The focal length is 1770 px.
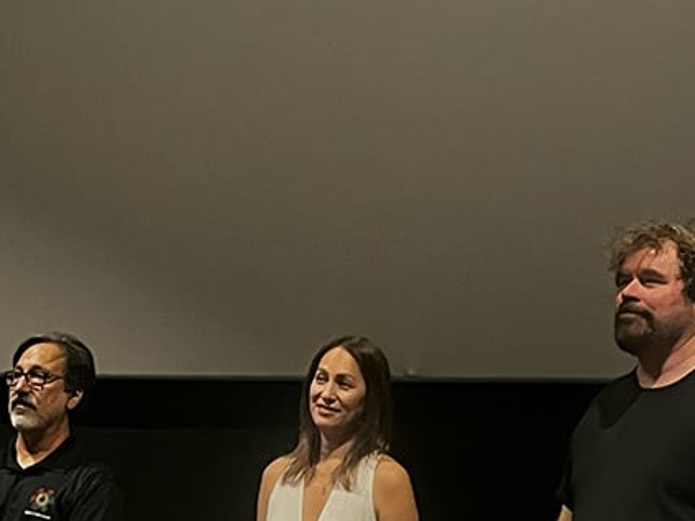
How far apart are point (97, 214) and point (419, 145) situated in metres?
0.92

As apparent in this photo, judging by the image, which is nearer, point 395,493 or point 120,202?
point 395,493

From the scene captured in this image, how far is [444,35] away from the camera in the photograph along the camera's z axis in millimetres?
3949

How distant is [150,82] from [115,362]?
27.5 inches

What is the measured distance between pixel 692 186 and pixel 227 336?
118 cm

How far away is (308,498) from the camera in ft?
12.0

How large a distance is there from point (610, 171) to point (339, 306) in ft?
2.34

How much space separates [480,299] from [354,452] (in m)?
0.45

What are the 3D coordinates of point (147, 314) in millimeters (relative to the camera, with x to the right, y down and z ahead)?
(-494, 133, 4334)

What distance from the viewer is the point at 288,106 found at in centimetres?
415

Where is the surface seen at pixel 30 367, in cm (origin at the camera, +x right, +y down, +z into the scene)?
(-73, 25, 404)

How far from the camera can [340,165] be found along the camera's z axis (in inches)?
160

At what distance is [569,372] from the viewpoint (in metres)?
3.75

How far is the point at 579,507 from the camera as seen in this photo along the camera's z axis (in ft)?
10.5

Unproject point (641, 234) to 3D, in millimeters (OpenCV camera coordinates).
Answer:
(541, -48, 3305)

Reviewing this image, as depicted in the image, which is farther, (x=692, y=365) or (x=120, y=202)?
(x=120, y=202)

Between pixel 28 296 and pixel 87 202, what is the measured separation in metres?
0.31

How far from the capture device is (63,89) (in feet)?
14.8

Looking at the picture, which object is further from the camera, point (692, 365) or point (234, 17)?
point (234, 17)

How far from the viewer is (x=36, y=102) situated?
14.9 ft

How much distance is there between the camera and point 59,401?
4.04 meters
